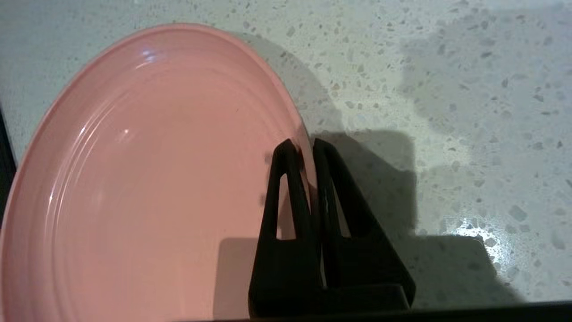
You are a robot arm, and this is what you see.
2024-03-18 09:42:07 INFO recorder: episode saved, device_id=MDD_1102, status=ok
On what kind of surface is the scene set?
The scene is set on a light-coloured, speckled countertop.

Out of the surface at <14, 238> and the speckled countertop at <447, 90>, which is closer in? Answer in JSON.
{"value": "speckled countertop at <447, 90>"}

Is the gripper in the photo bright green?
No, the gripper is black.

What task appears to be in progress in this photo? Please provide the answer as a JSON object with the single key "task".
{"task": "gripping a plate by its rim"}

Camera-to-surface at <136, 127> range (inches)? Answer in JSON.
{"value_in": 7.7}

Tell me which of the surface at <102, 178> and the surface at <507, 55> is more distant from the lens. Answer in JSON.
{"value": "surface at <102, 178>"}

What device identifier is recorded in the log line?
The device identifier recorded in the log line is MDD_1102.

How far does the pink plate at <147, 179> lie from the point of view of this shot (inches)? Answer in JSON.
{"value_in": 7.5}

